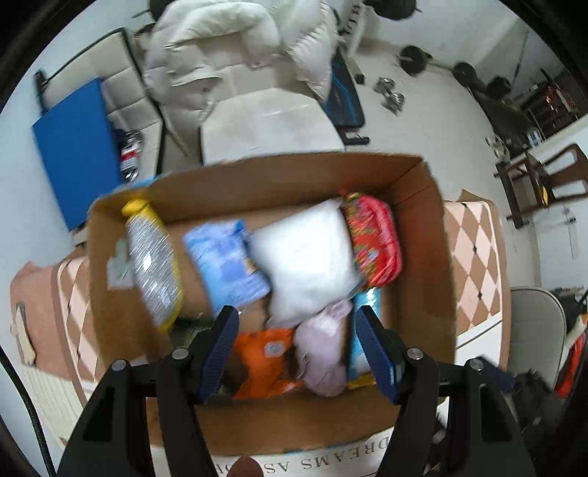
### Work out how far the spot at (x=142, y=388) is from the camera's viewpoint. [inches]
Around 2.3 in

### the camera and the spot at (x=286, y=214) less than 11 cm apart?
No

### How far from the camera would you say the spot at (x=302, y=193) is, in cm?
Around 23.6 cm

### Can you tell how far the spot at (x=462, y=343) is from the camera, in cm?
Around 27.4 cm

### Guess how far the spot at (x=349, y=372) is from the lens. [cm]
Around 22.4 cm

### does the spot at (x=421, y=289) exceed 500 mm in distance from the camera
No

